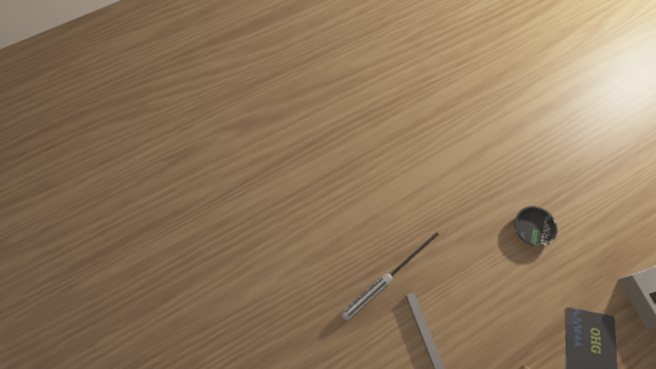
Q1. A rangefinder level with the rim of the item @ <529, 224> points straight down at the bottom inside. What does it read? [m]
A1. 0.009

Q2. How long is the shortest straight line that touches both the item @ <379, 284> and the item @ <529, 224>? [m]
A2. 0.092

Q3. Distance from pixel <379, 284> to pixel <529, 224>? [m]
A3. 0.201

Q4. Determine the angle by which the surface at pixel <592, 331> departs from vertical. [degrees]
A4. 90

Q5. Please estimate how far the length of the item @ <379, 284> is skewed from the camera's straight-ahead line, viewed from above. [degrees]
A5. 50

